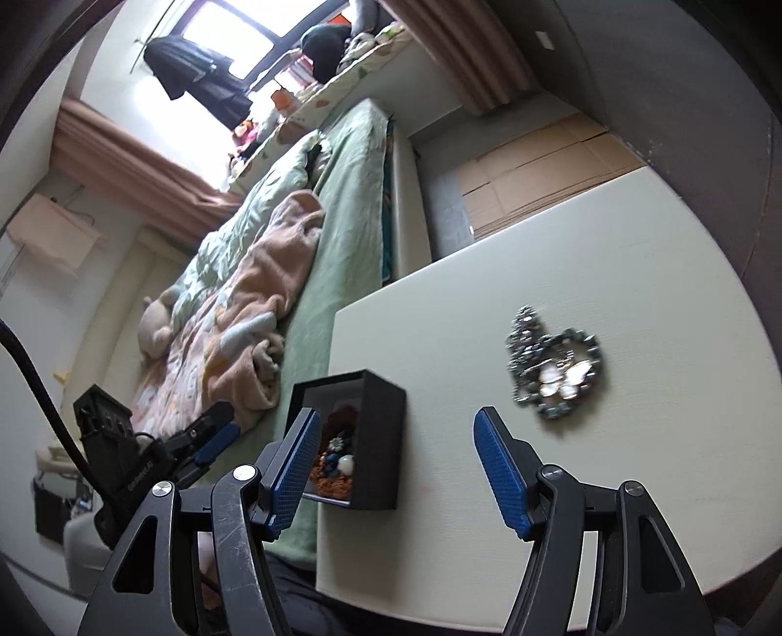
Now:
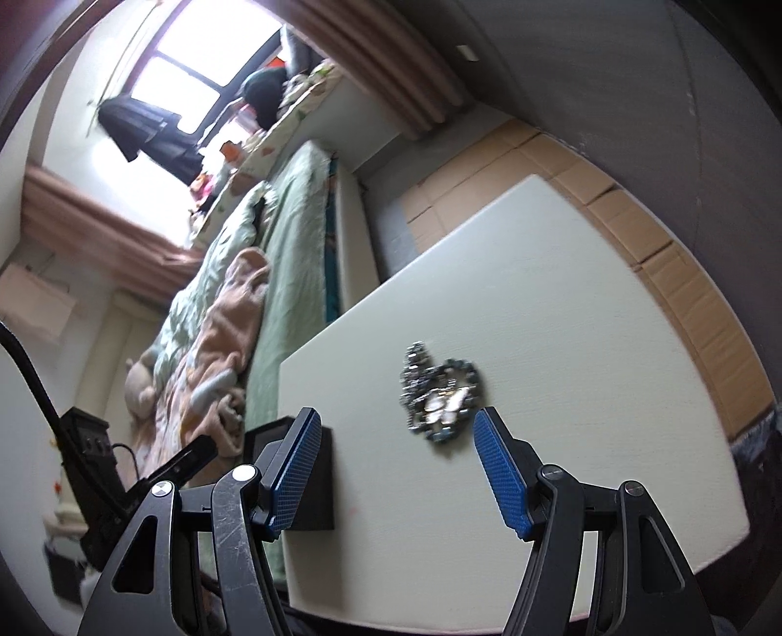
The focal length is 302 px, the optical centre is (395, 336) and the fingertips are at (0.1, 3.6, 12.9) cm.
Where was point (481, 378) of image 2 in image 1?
[602, 354]
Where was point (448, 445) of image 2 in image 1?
[560, 423]
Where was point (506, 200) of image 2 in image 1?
[618, 184]
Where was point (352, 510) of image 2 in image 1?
[424, 488]
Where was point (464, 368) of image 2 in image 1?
[586, 341]
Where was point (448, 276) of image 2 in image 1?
[561, 245]
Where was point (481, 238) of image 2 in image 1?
[593, 214]
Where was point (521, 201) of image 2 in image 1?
[634, 187]
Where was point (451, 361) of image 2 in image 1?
[571, 331]
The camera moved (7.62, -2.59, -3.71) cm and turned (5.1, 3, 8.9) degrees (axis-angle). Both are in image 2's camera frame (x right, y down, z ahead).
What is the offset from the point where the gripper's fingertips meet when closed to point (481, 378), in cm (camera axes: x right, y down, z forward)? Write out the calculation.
Match in image 1: (602, 354)
Lens distortion: too large to triangulate
Estimated depth: about 22.8 cm
Right of the camera: about 6.7 cm
Down from the camera: about 3.3 cm
From the fingertips = (right, down, depth) - fingertips = (6.7, 3.3, 22.8) - (0.1, 3.6, 12.9) = (6.6, -0.3, 9.9) cm
Between the fingers? no
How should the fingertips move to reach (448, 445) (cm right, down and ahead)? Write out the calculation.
Match in image 1: (560, 423)
Lens distortion: too large to triangulate
Estimated depth: about 22.3 cm
Right of the camera: about 4.2 cm
Down from the camera: about 8.6 cm
From the fingertips = (right, down, depth) - fingertips = (4.2, 8.6, 22.3) - (0.1, 3.6, 12.9) = (4.1, 5.0, 9.4) cm
Between the fingers? no
